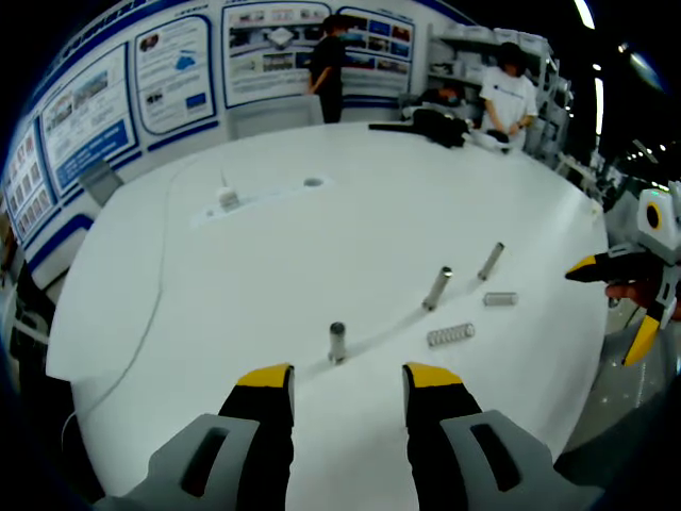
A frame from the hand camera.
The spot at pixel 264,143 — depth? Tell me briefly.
Maybe 68.3 cm.
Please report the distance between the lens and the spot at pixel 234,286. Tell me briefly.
24.9 cm from the camera.
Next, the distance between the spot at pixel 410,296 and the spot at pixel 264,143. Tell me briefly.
Around 72.2 cm, point to point.
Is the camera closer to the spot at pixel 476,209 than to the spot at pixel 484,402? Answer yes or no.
no
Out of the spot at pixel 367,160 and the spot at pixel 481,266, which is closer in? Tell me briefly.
The spot at pixel 481,266, I think.
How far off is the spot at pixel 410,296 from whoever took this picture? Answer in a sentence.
The camera is 24.8 cm from the spot at pixel 410,296.
